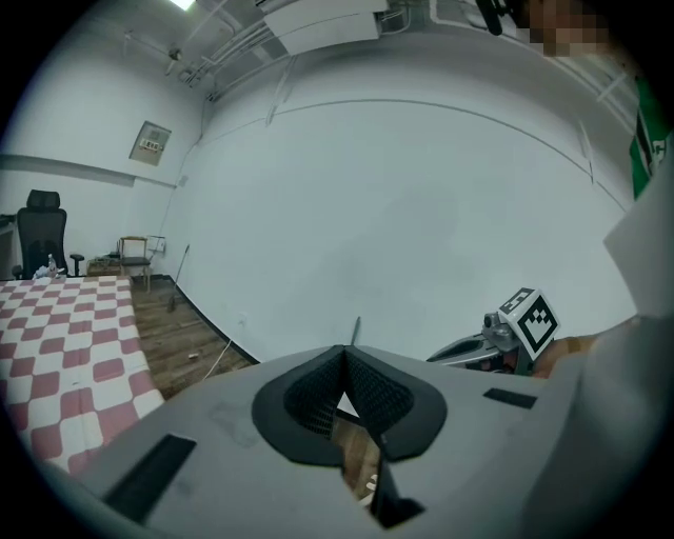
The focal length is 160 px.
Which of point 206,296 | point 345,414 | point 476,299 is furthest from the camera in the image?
point 206,296

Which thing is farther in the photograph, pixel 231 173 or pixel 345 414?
pixel 231 173

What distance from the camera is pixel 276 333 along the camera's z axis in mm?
1006

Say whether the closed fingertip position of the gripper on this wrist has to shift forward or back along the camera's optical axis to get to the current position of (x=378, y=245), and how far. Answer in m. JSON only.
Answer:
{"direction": "forward", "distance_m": 0.672}

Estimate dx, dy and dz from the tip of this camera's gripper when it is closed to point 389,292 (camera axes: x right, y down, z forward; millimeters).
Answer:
(231, 59, 657)

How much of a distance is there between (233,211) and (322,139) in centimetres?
91.5

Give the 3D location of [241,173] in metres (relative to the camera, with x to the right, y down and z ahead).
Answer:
(-0.867, -0.843, 1.134)

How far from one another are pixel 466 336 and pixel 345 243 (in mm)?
779

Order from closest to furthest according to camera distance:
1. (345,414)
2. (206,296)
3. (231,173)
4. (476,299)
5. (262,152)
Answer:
(476,299)
(345,414)
(262,152)
(231,173)
(206,296)

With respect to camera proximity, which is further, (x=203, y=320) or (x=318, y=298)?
(x=203, y=320)

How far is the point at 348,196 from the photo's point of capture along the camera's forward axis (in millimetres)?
831

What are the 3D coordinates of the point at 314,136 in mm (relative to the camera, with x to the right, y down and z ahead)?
(-182, -914, 896)

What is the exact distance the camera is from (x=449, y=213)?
0.664 meters

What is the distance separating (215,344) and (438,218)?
6.301ft

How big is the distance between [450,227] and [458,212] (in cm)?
9.4

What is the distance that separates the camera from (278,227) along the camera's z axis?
38.76 inches

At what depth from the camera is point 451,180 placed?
0.650 meters

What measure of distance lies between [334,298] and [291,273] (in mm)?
316

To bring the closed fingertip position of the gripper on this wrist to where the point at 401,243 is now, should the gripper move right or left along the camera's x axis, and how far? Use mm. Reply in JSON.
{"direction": "right", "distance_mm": 289}

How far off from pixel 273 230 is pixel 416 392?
111.0cm

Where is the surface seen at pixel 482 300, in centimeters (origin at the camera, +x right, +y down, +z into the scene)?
(68.3, 15.0, 61.1)

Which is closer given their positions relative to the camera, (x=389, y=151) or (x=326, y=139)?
(x=389, y=151)

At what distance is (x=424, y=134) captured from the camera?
67.3cm

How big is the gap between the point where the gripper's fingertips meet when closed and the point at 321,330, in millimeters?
844

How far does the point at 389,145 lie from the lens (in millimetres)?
745

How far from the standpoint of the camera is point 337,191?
0.849 metres

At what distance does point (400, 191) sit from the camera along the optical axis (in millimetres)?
739
